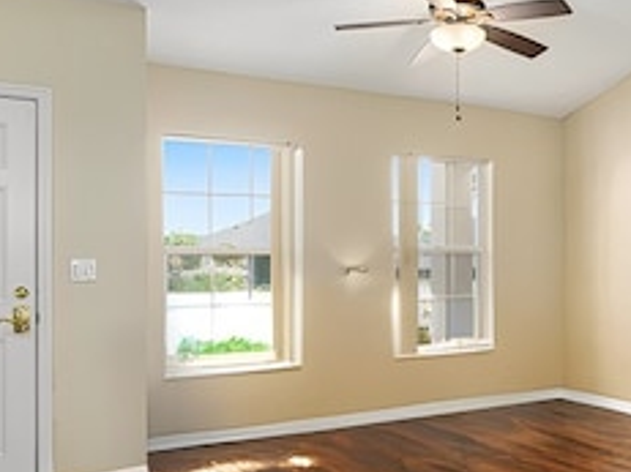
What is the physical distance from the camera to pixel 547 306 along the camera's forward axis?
657 cm

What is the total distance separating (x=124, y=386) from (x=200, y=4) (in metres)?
2.27

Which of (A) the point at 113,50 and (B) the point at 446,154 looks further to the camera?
(B) the point at 446,154

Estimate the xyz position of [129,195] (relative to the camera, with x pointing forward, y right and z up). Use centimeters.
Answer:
(458, -98, 23)

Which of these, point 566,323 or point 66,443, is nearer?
point 66,443

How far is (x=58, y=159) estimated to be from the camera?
449 centimetres

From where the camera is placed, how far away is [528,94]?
6.11 m

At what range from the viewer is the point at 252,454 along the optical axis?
521cm

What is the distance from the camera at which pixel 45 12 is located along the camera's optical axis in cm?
447

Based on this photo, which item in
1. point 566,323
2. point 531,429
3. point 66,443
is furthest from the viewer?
point 566,323

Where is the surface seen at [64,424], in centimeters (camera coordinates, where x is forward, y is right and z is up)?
(448, -129, -105)

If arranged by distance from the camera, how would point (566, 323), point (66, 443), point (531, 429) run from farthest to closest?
point (566, 323), point (531, 429), point (66, 443)

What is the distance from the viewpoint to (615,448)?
15.2ft

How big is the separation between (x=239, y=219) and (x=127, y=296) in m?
1.39

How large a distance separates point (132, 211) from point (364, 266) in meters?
2.03

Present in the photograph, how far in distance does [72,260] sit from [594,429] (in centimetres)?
373

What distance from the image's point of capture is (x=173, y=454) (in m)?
5.36

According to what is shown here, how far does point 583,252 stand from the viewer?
637cm

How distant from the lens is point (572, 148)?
6533 mm

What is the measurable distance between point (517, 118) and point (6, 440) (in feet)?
15.1

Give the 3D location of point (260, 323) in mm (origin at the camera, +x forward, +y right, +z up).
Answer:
(5878, -348, -682)

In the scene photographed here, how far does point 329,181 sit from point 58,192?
6.72ft
